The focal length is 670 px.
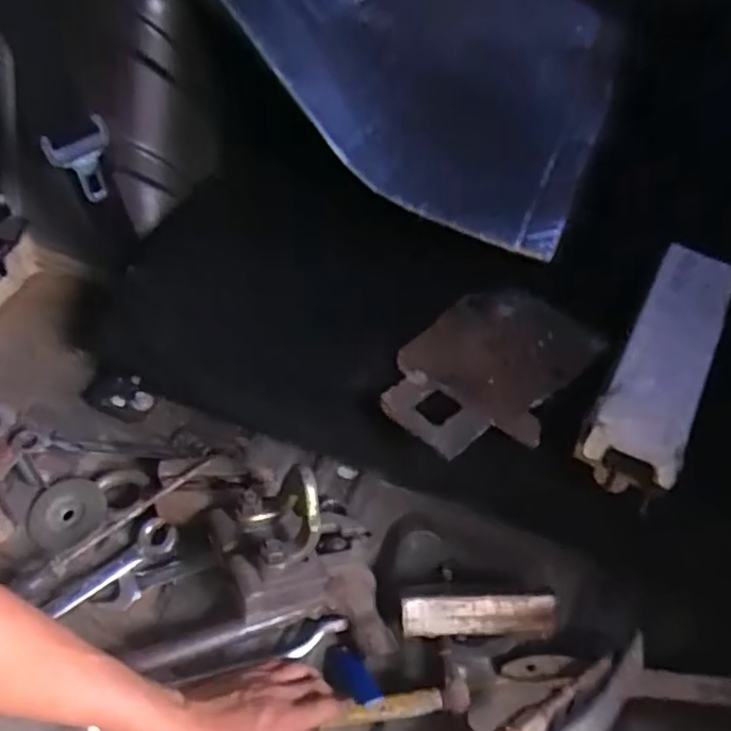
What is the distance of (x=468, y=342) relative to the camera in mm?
742

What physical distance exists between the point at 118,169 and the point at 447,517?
584mm

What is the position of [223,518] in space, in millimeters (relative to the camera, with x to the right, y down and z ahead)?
(-141, 154, 635)

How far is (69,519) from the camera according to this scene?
0.671 m

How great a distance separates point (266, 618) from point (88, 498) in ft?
0.802

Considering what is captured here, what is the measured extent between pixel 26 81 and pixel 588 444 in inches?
32.03

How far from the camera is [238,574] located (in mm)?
571

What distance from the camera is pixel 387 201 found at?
0.845 metres

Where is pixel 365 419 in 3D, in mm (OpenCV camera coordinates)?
(-3, 65, 740)

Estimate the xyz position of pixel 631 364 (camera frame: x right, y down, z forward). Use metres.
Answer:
(0.251, 0.007, 0.688)

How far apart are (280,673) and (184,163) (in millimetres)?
677

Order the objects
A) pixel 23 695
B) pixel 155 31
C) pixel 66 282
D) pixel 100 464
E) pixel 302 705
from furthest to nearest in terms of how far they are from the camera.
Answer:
1. pixel 66 282
2. pixel 155 31
3. pixel 100 464
4. pixel 302 705
5. pixel 23 695

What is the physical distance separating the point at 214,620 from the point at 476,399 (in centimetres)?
33.9

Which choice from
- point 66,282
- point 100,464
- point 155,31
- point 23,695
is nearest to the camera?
point 23,695

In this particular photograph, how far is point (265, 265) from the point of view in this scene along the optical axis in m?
0.991

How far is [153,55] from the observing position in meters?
0.833

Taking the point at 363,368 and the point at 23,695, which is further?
the point at 363,368

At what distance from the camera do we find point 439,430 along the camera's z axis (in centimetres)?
65.7

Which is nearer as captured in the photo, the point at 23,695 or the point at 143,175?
the point at 23,695

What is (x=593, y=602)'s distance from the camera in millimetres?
669

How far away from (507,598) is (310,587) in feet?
0.593

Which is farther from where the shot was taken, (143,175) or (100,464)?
(143,175)

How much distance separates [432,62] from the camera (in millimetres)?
1240
